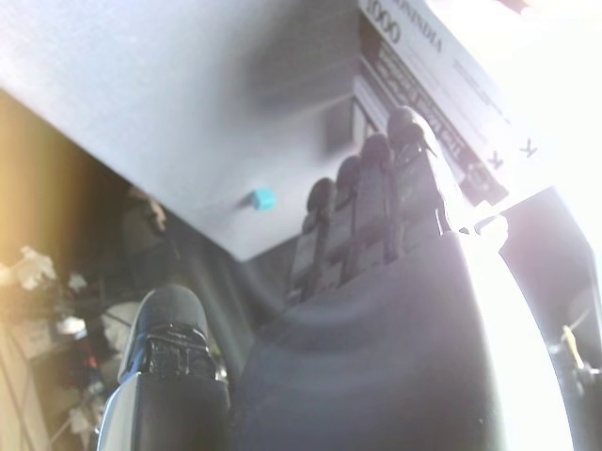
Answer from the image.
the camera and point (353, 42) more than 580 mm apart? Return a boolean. false
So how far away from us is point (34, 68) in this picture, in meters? 0.200 m
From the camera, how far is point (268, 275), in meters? 0.699 m
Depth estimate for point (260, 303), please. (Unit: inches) 27.3 in
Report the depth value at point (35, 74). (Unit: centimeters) 20.3 cm
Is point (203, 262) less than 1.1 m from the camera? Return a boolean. true
